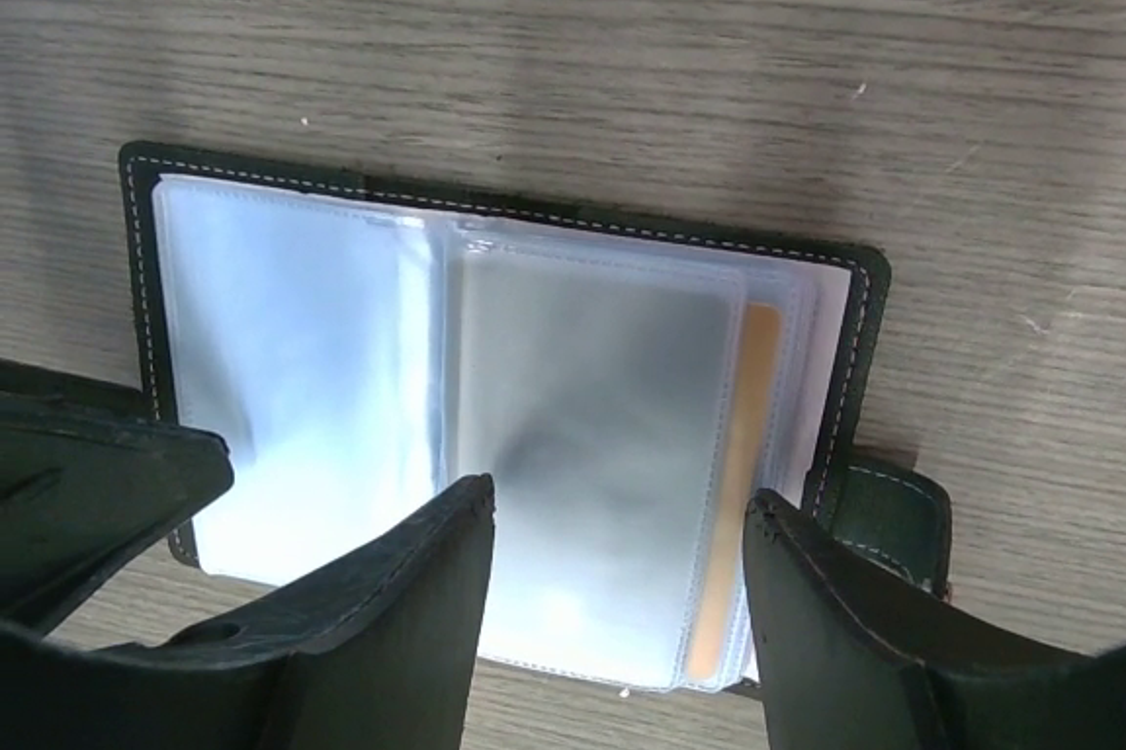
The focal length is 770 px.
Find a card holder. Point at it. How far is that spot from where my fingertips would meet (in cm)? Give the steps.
Where the fingertips would meet: pixel (614, 503), depth ≈ 14.9 cm
Card holder: pixel (384, 338), depth ≈ 15.5 cm
Ahead = object depth − fingertip depth = 15.5 − 14.9 = 0.6 cm
Right of the fingertips ≈ -4.7 cm
Down from the fingertips ≈ -3.3 cm
Distance = √(ahead² + right² + down²) = √(0.6² + (-4.7)² + (-3.3)²) = 5.8 cm
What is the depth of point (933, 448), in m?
0.148
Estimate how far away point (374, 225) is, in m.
0.147
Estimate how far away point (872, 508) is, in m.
0.150
